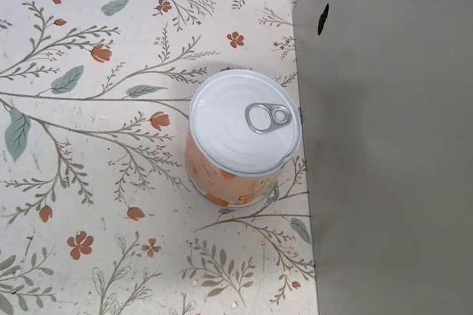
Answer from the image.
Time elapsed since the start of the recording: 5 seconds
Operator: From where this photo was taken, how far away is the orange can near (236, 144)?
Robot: 22.9 centimetres.
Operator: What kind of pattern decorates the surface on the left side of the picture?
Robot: A floral pattern
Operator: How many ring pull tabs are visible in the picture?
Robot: One
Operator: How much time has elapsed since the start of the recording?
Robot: 5 seconds
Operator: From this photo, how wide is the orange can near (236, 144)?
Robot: 7.4 centimetres.
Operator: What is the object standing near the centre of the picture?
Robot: A can
